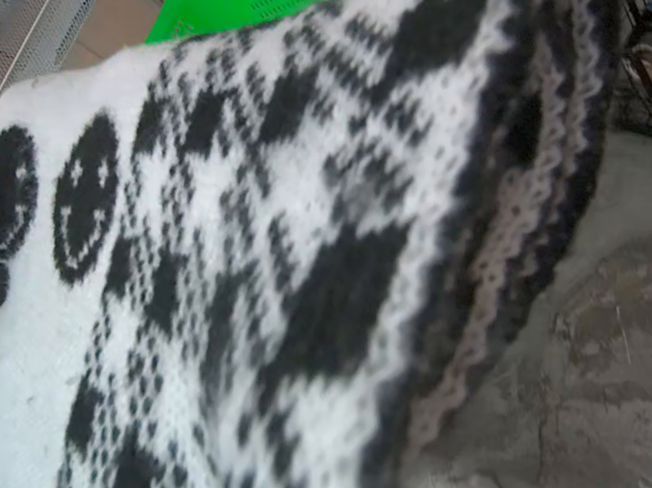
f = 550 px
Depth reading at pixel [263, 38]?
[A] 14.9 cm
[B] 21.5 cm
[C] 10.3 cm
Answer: A
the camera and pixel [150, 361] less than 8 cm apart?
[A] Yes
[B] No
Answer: B
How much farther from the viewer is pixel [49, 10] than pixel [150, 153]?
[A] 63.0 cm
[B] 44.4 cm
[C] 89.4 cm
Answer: B
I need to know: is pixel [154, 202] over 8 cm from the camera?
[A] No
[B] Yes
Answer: B
